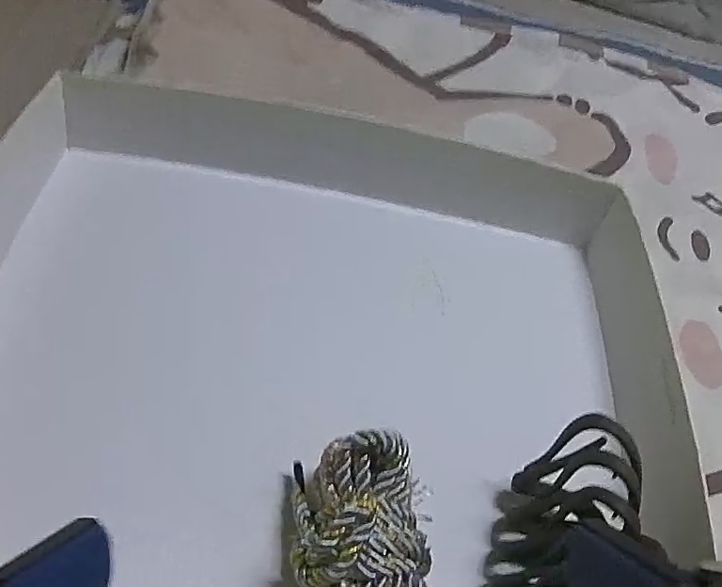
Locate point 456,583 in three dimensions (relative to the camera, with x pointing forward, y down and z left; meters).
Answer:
(0.252, 0.110, -0.037)

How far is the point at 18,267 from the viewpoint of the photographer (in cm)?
31.2

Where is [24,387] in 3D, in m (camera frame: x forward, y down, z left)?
(0.271, 0.037, 0.141)

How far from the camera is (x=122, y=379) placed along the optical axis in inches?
11.20

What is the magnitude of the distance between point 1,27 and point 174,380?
38.6cm

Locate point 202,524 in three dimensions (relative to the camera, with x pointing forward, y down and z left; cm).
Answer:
(25.0, 8.6, 6.0)

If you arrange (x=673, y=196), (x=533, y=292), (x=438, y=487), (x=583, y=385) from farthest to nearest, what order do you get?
(x=673, y=196) > (x=533, y=292) > (x=583, y=385) > (x=438, y=487)

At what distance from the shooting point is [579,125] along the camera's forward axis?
18.76 inches

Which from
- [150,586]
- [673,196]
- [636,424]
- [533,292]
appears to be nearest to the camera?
[150,586]

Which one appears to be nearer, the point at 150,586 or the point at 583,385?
the point at 150,586

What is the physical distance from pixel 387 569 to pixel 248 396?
0.342 feet

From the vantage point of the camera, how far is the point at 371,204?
0.387 meters

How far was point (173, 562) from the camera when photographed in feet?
0.777

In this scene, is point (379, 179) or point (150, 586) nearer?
point (150, 586)

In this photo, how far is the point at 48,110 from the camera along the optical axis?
0.337m

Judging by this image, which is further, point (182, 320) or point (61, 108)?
point (61, 108)

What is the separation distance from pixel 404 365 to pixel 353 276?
56 millimetres

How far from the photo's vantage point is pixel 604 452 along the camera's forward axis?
245mm

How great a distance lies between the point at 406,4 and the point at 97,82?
279 mm

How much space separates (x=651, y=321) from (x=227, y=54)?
1.030 feet

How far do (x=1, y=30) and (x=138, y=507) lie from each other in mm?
429

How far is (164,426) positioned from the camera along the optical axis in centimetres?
27.4

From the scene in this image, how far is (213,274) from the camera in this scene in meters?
0.333
